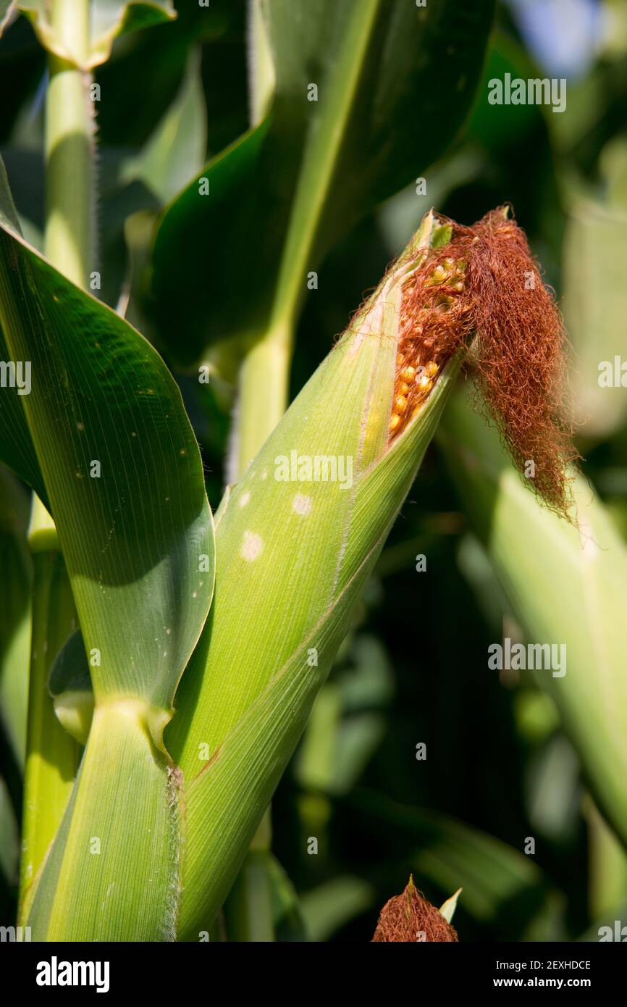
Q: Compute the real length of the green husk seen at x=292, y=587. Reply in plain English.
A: Around 24.5cm, longest side.
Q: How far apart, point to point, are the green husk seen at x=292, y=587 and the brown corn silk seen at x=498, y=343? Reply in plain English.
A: Estimated: 11.4cm.
